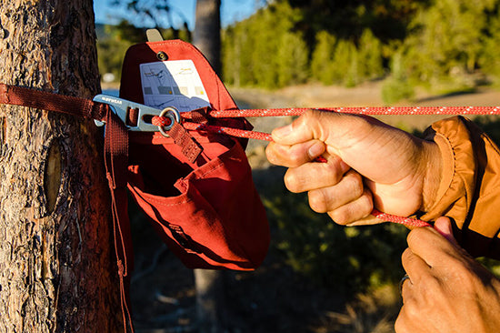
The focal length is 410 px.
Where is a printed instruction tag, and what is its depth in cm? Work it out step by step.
Position in the image: (173, 85)
Endpoints: (140, 75), (208, 98)
Span in the image = sqrt((208 - 140)^2 + (98 - 75)^2) = 72 px
Real span ≈ 7.3 cm
Depth = focal length * real span / span in the image = 410 * 7.3 / 72 = 41.6 cm
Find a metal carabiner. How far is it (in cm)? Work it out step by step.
Position in the image: (141, 114)
Endpoints: (94, 101), (179, 122)
Span in the image = sqrt((179 - 94)^2 + (122 - 101)^2) = 88 px
Real span ≈ 8.2 cm
Depth = focal length * real span / span in the image = 410 * 8.2 / 88 = 38.2 cm
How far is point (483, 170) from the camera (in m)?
0.398
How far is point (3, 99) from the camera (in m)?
0.332
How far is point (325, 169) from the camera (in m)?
0.417
